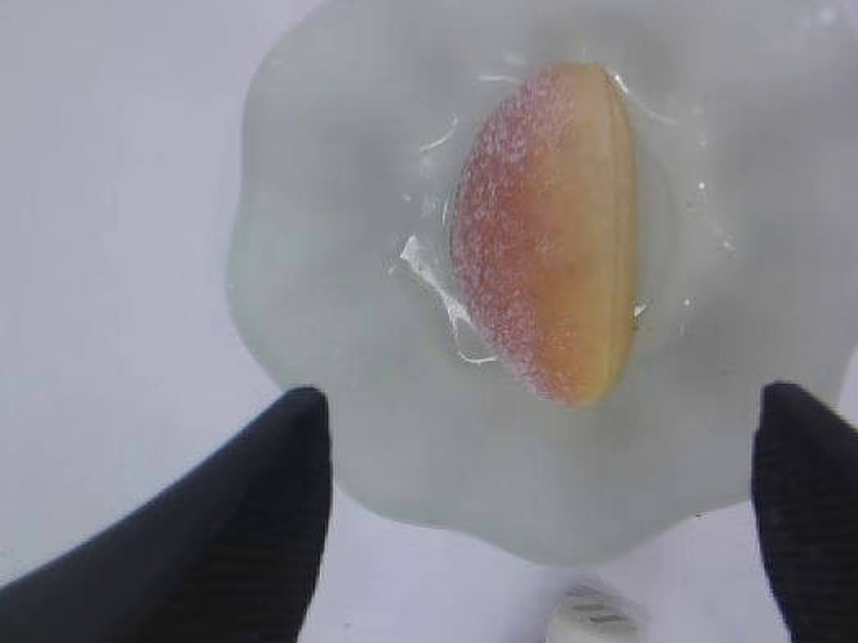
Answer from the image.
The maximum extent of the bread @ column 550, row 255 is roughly 0.110 metres.
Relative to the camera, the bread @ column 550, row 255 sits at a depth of 0.254 metres.
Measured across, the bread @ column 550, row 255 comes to 0.061 metres.
